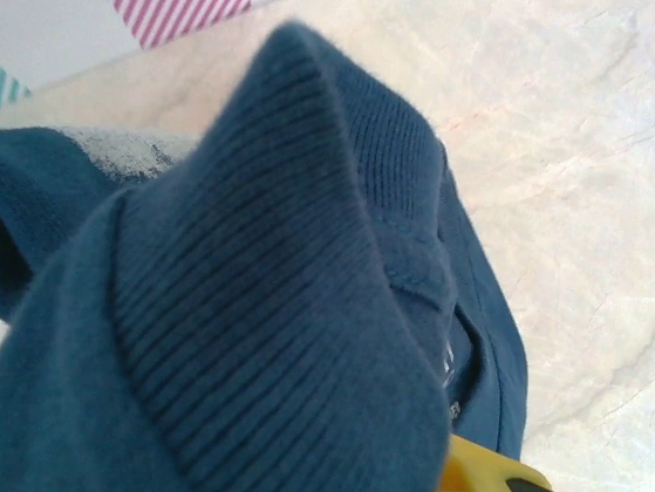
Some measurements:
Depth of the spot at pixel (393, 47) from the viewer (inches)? The camera is 13.2 inches from the spot at pixel (393, 47).
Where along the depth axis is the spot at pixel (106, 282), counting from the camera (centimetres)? Its depth is about 5.8 centimetres.
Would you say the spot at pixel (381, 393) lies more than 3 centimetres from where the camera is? Yes
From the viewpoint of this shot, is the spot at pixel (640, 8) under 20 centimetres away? No
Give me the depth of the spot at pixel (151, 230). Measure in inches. 2.3 inches from the camera.
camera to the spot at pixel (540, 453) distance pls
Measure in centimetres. The spot at pixel (540, 453) sits about 28.1 centimetres away.
